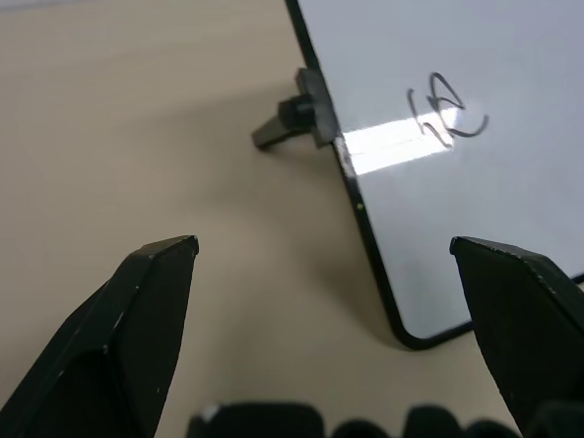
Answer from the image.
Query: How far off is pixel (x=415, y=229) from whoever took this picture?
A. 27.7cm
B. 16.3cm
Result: B.
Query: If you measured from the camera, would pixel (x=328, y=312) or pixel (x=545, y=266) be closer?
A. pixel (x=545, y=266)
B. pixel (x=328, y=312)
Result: A.
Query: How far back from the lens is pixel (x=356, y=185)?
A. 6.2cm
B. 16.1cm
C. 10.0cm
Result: B.
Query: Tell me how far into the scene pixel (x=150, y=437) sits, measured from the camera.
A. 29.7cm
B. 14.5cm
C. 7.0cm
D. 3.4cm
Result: C.
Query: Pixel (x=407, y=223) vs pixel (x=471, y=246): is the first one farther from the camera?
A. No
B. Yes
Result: B.
